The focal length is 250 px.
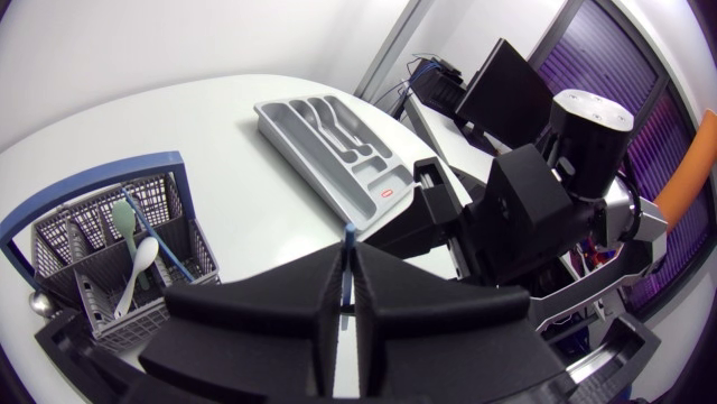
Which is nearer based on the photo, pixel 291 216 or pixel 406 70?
pixel 291 216

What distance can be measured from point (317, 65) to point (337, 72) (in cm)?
15.7

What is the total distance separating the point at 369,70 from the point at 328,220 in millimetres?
655

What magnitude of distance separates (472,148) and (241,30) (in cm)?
115.6

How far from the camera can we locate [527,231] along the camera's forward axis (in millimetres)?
90

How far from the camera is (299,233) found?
0.425m

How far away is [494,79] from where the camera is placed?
0.970 meters

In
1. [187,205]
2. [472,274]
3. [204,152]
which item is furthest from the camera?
[204,152]

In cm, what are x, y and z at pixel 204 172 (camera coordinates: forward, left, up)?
(41.3, 26.3, 2.0)

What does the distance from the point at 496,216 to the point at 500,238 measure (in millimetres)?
13

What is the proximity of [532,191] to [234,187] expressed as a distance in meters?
0.439

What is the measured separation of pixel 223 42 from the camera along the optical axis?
0.571m

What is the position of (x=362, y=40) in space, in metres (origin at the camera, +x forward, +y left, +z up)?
(1.041, -0.067, 0.655)

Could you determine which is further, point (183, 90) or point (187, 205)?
point (183, 90)

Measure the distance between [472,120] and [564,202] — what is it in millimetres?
1208

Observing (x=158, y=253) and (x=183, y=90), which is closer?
(x=158, y=253)

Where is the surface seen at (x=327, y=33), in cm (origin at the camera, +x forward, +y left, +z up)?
(85.2, 7.8, 57.5)

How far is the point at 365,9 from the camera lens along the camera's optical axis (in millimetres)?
871

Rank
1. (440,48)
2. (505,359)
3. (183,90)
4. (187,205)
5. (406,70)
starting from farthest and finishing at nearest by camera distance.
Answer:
1. (440,48)
2. (406,70)
3. (183,90)
4. (187,205)
5. (505,359)

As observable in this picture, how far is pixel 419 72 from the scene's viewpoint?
1235mm

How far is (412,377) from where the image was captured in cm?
2.9

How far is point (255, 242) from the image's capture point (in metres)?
0.376

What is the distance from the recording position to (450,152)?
1.002 metres
